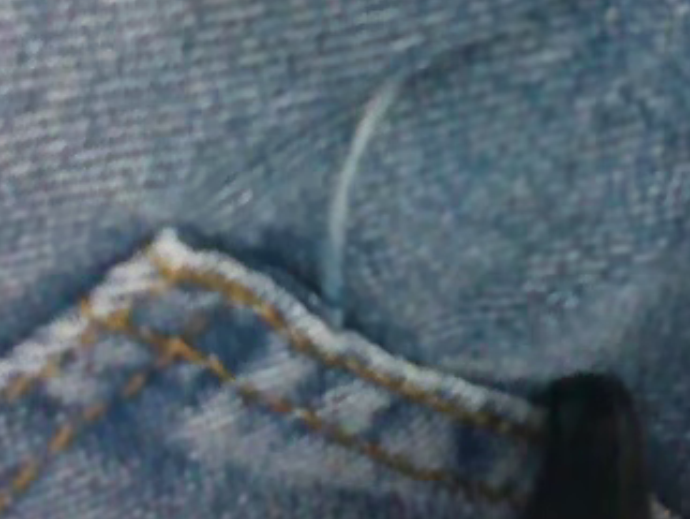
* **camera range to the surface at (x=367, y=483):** 120 millimetres
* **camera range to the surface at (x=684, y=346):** 116 millimetres
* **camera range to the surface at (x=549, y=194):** 112 millimetres
